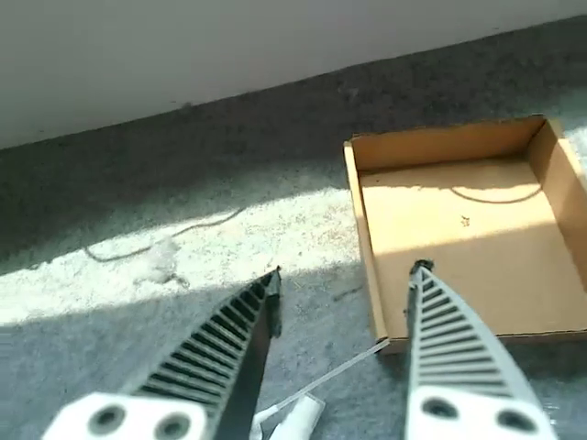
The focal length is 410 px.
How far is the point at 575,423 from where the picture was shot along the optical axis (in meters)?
0.240

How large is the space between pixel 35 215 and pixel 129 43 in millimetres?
169

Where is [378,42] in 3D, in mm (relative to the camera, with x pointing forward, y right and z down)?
(388, 80, -165)

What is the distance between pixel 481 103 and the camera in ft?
1.196

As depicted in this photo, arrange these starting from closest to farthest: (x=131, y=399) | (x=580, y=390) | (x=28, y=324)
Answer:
(x=131, y=399) < (x=580, y=390) < (x=28, y=324)

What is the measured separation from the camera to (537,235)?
0.298 m

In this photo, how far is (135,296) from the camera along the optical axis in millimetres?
314

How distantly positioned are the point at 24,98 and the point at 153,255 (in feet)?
0.613

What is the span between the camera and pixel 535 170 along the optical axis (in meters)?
0.320

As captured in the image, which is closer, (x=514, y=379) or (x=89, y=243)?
(x=514, y=379)

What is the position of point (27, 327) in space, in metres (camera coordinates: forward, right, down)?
(0.312, -0.200, 0.081)

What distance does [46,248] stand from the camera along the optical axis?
345 millimetres

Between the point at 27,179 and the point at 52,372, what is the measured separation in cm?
18.8

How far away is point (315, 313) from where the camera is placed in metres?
0.291

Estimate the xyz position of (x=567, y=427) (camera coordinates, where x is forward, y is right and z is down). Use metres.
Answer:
(0.240, 0.160, 0.122)

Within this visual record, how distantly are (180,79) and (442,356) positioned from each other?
1.167ft

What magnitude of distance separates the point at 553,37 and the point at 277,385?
15.88 inches

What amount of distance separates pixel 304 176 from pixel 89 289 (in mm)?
192

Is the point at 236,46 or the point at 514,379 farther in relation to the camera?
the point at 236,46

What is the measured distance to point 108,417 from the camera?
7.6 cm

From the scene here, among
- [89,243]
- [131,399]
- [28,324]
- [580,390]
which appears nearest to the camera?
[131,399]

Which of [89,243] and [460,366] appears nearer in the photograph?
[460,366]

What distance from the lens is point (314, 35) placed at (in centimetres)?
36.8
